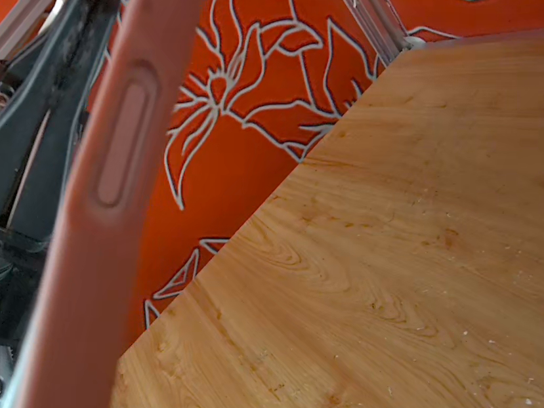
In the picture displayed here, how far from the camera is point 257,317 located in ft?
1.791

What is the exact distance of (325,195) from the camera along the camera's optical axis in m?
0.637

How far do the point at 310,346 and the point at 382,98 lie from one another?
0.376m

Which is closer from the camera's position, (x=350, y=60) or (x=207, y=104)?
(x=207, y=104)

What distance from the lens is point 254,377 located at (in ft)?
1.589

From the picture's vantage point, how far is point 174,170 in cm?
69.6

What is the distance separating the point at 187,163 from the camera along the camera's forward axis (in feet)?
2.310

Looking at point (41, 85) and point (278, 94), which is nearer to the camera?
point (41, 85)

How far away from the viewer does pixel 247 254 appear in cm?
64.7

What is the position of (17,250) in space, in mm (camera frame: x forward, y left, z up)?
(143, 92, -15)

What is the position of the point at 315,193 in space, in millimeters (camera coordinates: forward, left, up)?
(653, -50, 12)

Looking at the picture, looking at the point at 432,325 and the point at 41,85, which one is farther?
the point at 432,325

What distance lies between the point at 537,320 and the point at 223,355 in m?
0.290

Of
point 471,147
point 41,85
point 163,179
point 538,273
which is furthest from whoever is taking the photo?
point 163,179

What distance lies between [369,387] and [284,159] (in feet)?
1.428

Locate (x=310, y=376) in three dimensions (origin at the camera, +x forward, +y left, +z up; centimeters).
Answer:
(45.0, -3.3, -15.7)

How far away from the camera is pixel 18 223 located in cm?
13.7

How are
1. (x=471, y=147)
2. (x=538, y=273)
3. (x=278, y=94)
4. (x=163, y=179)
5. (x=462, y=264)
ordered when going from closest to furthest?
(x=538, y=273), (x=462, y=264), (x=471, y=147), (x=163, y=179), (x=278, y=94)

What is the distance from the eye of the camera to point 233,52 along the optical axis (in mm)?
705

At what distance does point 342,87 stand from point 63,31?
2.369 ft

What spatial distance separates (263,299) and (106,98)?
0.525 meters

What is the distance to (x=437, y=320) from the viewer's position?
427mm

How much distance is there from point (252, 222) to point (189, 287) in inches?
5.27
